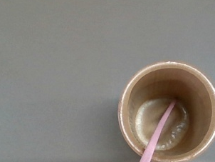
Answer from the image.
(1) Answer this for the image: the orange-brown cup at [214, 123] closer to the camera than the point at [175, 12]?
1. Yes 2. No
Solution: 1
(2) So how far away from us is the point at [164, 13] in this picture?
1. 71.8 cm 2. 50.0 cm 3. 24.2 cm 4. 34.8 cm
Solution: 4
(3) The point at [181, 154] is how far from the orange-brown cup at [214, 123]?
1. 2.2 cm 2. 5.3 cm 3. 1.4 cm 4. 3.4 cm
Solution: 4
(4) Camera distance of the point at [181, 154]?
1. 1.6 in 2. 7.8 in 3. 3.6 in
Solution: 2
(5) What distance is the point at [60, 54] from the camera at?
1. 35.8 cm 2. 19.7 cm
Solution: 1
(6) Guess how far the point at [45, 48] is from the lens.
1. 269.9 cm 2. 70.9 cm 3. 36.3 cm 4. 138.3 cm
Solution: 3
